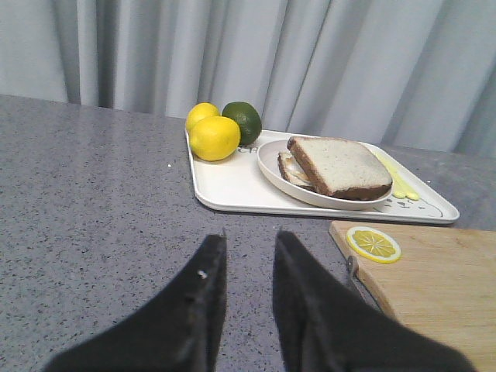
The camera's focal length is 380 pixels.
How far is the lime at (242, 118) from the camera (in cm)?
62.7
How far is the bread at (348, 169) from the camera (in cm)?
55.8
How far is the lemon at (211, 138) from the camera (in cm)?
56.2
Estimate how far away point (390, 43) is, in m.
0.737
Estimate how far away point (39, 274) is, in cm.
30.8
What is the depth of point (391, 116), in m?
0.798
